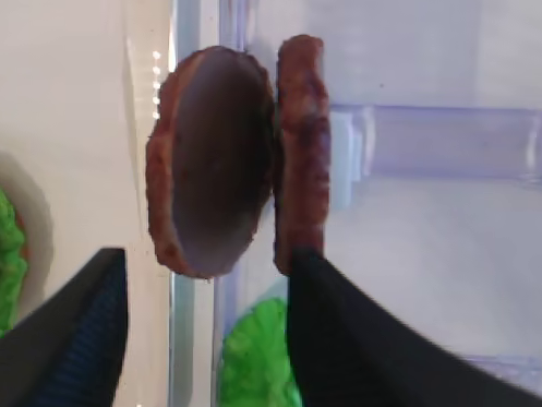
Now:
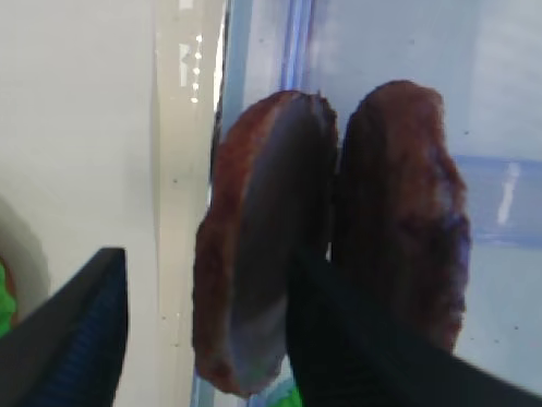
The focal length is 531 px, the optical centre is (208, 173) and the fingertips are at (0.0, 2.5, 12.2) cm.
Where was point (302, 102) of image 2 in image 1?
[228, 54]
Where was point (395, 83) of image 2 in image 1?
[296, 37]
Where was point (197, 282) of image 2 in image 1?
[148, 182]
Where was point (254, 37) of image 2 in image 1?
[205, 16]
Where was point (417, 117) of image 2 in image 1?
[300, 54]
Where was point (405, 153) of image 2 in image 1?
[288, 79]
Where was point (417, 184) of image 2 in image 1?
[293, 98]
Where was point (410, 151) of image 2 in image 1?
[292, 77]
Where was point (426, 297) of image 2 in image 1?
[301, 175]
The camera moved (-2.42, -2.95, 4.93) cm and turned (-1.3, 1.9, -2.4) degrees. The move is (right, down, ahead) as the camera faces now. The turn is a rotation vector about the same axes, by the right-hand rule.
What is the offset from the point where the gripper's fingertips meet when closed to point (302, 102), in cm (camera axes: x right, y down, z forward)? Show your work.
Same point in image 1: (228, 54)
Lens distortion: small
Without the rotation = (228, 54) rotated by (1.3, -1.9, 2.4) degrees = (216, 42)
Parallax in x = 216 − 302 = -86 px
Pixels from centre = 216 − 208 = 8 px
Depth = (focal length × move right − pixels from centre × move ahead) / parallax = (531 × (-2.42) − 8 × 4.93) / (-86) = (-1285.02 − 39.44) / (-86) = -1324.46 / (-86) = 15.4 cm
Right of the camera = (x − centre x) × depth / focal length = (302 − 208) × 15.4 / 531 = 2.7 cm
Down from the camera = (y − centre y) × depth / focal length = (102 − 173) × 15.4 / 531 = -2.1 cm
From the fingertips = (right, down, depth) − fingertips = (2.7, -2.1, 15.4) − (0.0, 2.5, 12.2) = (2.7, -4.6, 3.2) cm
Would the fingertips close on that exact spot? no
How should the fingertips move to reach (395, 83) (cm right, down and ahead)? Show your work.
Same point in image 1: (296, 37)
Lens distortion: small
Without the rotation = (296, 37) rotated by (1.3, -1.9, 2.4) degrees = (284, 28)
Parallax in x = 284 − 395 = -111 px
Pixels from centre = 284 − 208 = 76 px
Depth = (focal length × move right − pixels from centre × move ahead) / parallax = (531 × (-2.42) − 76 × 4.93) / (-111) = (-1285.02 − 374.68) / (-111) = -1659.7 / (-111) = 15.0 cm
Right of the camera = (x − centre x) × depth / focal length = (395 − 208) × 15.0 / 531 = 5.3 cm
Down from the camera = (y − centre y) × depth / focal length = (83 − 173) × 15.0 / 531 = -2.5 cm
From the fingertips = (right, down, depth) − fingertips = (5.3, -2.5, 15.0) − (0.0, 2.5, 12.2) = (5.3, -5.0, 2.8) cm
Would the fingertips close on that exact spot? no
